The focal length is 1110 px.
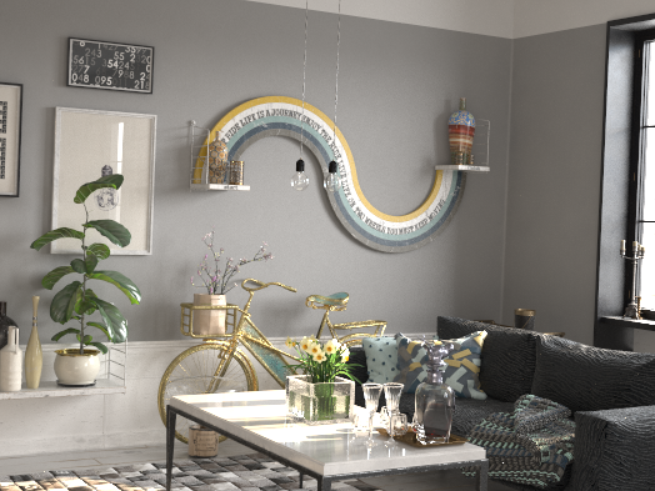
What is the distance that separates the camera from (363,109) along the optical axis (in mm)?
7041

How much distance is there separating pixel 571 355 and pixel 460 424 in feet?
2.17

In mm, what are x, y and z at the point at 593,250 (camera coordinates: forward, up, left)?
(6904, -31, -1667)

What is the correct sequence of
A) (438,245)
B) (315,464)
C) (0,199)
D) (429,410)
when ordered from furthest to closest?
(438,245) → (0,199) → (429,410) → (315,464)

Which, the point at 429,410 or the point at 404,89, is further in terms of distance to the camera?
the point at 404,89

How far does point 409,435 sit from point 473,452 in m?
0.31

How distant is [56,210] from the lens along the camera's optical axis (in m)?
6.07

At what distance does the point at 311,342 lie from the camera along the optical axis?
4.81 m

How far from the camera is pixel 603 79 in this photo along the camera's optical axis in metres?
6.84

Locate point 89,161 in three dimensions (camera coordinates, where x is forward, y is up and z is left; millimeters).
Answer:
(6152, 465, 1318)

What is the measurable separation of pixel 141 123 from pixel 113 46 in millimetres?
451

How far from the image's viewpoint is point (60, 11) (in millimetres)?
6053

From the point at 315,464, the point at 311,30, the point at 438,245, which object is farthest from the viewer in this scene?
the point at 438,245

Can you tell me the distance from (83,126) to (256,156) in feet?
3.57

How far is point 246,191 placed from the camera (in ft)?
21.9

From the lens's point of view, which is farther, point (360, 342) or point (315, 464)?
point (360, 342)

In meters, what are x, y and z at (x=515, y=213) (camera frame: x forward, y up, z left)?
(7.56, 0.22, -1.29)

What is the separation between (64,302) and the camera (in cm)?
587

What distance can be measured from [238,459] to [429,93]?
277 centimetres

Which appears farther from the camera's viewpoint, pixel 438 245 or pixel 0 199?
pixel 438 245

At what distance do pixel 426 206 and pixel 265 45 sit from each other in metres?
1.53

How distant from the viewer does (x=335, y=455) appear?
158 inches

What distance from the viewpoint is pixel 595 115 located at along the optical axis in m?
6.90
